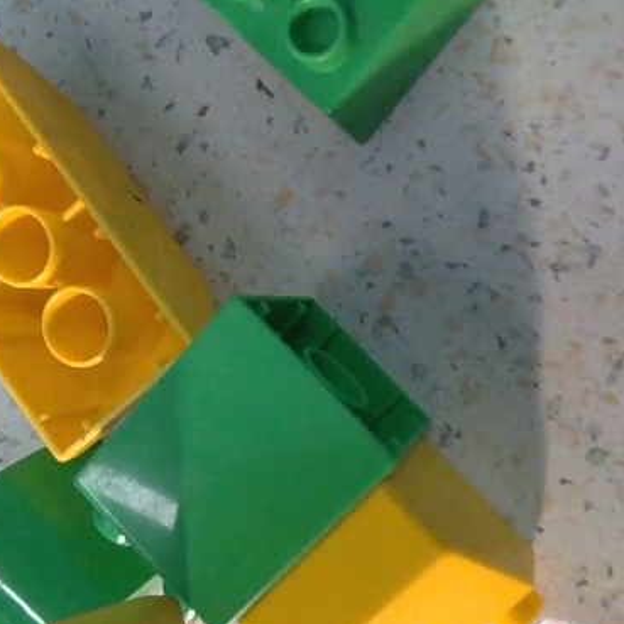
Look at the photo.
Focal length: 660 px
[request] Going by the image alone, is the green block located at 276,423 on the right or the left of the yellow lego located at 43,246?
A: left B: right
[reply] B
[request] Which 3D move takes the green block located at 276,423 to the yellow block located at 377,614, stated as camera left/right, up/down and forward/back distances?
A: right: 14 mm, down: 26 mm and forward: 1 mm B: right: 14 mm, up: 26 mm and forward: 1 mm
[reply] A
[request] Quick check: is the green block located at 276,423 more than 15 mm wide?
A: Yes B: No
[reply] A
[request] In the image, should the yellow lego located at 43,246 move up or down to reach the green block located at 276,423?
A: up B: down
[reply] B
